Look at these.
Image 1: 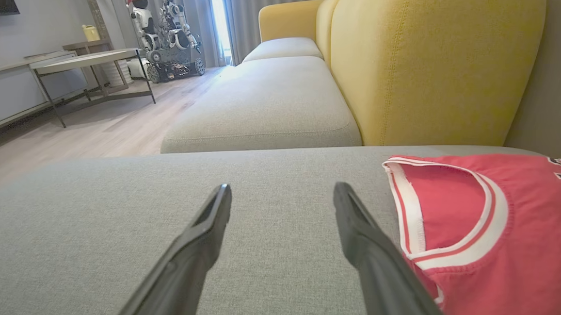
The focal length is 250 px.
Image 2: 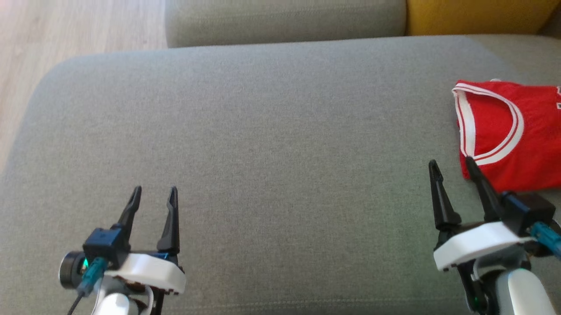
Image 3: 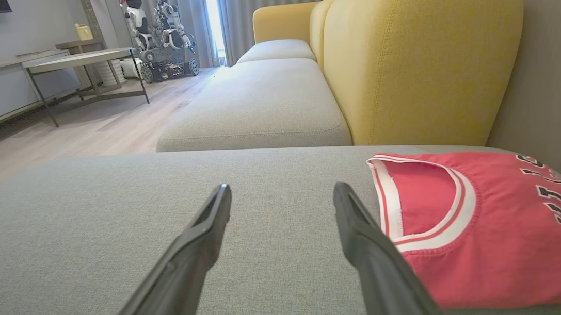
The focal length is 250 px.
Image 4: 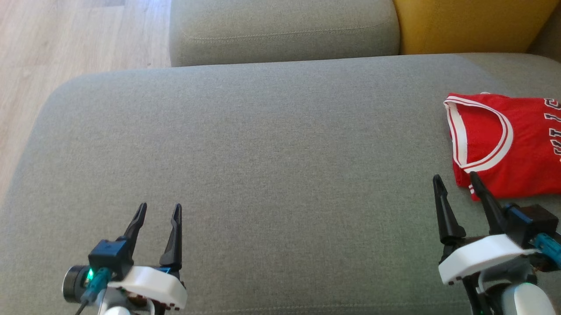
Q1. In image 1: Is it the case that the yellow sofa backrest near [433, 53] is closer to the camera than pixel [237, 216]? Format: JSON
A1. {"value": false}

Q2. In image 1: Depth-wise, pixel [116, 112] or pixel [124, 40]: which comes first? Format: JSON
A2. {"value": "pixel [116, 112]"}

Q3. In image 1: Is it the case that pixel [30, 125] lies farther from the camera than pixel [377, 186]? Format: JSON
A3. {"value": true}

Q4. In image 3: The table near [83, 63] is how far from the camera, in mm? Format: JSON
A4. {"value_mm": 1899}

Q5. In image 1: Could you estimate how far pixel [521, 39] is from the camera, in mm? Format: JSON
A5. {"value_mm": 472}

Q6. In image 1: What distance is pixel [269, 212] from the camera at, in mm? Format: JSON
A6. {"value_mm": 316}

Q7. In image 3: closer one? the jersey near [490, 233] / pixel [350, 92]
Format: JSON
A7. {"value": "jersey near [490, 233]"}

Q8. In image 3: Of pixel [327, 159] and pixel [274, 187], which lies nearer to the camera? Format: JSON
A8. {"value": "pixel [274, 187]"}

